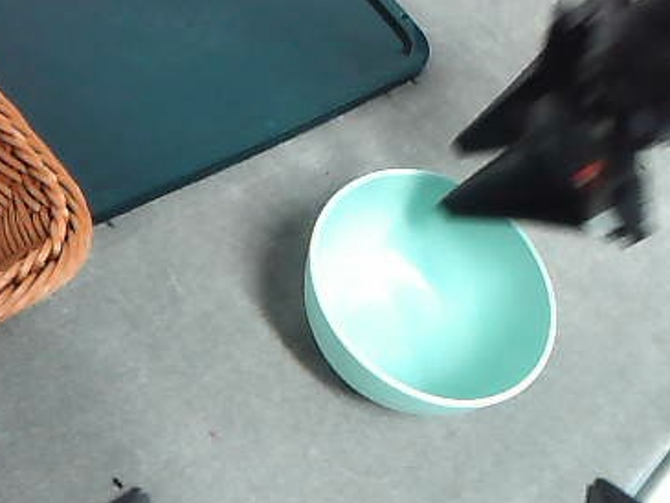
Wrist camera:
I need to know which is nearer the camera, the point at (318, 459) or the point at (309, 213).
The point at (318, 459).
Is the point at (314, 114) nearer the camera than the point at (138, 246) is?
No.
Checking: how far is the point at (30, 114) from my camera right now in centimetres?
40.5 cm.
